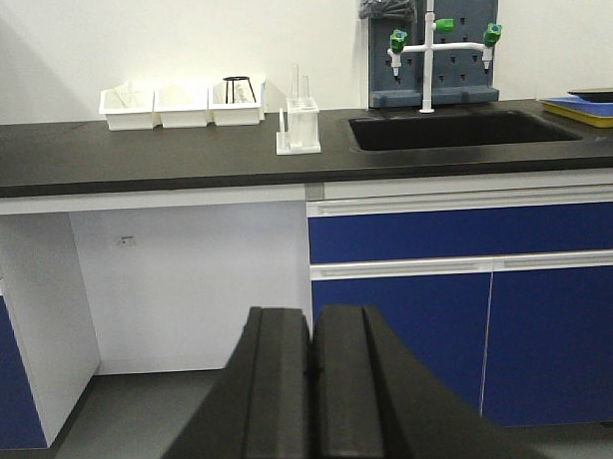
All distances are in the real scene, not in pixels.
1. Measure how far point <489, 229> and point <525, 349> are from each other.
12.2 inches.
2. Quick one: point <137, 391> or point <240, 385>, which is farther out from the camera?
Point <137, 391>.
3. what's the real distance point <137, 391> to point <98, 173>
29.9 inches.
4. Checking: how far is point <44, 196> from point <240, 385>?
40.4 inches.
